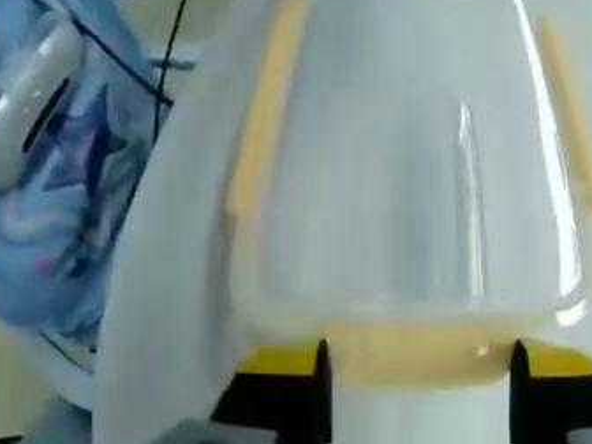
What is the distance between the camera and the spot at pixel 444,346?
~111 millimetres

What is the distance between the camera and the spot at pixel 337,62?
~239 millimetres

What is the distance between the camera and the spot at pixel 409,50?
~230 millimetres

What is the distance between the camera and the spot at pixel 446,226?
~193 millimetres

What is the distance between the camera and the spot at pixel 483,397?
~190 millimetres

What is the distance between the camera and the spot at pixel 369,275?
~192 millimetres

